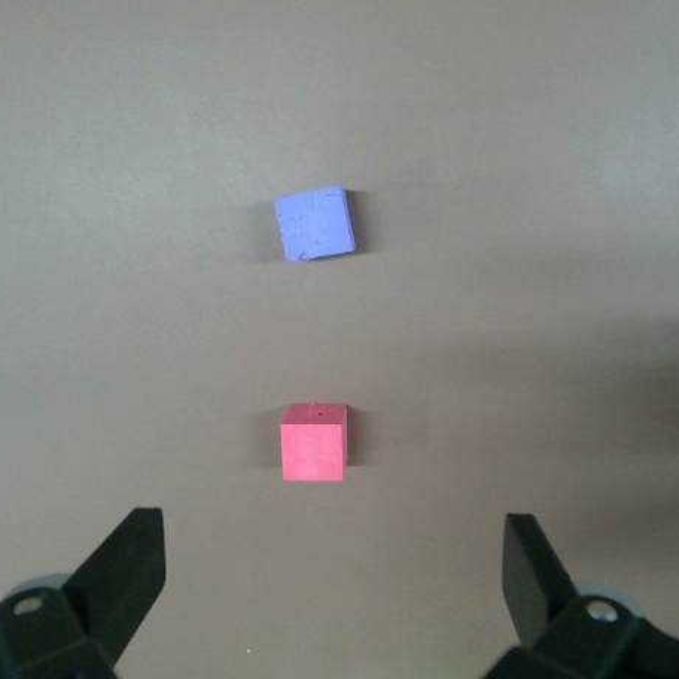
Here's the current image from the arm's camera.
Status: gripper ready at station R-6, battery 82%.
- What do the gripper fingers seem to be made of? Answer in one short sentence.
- They seem to be made of black plastic or dark-coated metal.
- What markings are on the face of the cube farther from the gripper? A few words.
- Small scuffs and crack-like marks
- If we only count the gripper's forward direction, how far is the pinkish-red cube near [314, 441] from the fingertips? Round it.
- The pinkish-red cube near [314, 441] is 39 centimeters ahead.
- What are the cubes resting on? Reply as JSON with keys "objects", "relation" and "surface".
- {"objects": "cubes", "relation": "on", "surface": "plain grey surface"}
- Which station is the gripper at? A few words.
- Station R-6
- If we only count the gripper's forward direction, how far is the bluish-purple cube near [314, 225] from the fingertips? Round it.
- The bluish-purple cube near [314, 225] is 37 centimeters ahead.
